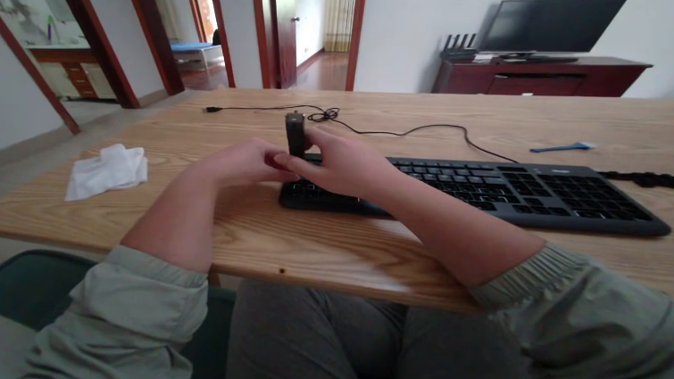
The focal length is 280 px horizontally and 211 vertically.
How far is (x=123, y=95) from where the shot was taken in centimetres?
228.1

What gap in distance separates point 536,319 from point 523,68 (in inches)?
100.09

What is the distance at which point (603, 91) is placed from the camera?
2132 mm

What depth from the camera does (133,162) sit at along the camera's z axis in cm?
40.2

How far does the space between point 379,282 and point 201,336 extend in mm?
446

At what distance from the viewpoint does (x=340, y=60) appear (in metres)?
5.278

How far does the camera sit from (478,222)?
25.2 centimetres

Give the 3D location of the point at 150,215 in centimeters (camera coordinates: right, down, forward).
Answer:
(-18.0, 3.4, 24.5)

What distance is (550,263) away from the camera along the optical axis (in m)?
0.237

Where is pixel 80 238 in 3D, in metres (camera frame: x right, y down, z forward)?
(-0.301, 0.078, 0.288)

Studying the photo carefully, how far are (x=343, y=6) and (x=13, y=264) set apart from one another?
663.9cm

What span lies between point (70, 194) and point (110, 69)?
8.964 ft

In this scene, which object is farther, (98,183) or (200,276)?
(98,183)

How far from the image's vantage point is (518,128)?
61.9cm

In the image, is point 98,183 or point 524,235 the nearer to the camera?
point 524,235

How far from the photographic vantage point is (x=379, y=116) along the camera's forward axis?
0.635 m

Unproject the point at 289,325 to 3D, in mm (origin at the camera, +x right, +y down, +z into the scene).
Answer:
(-79, 274, 457)

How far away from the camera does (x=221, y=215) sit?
331mm

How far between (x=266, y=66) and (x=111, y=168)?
2535mm

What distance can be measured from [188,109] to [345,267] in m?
0.652
